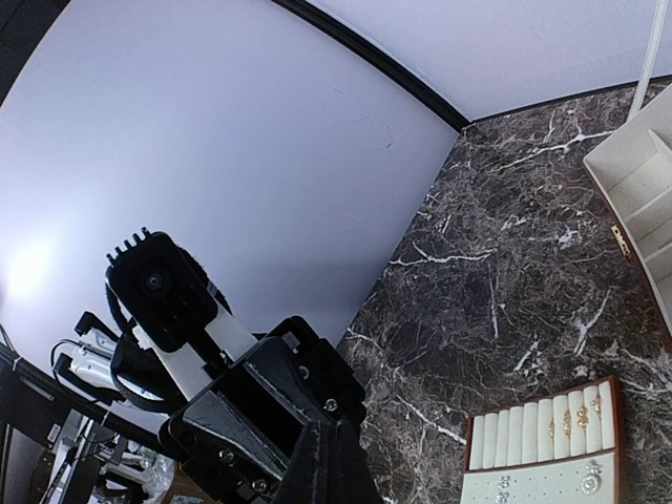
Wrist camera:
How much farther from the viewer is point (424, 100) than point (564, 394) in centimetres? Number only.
49.7
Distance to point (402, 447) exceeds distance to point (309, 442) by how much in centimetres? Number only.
32.6
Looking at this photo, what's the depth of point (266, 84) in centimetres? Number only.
67.2
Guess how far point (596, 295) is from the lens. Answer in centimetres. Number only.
28.0
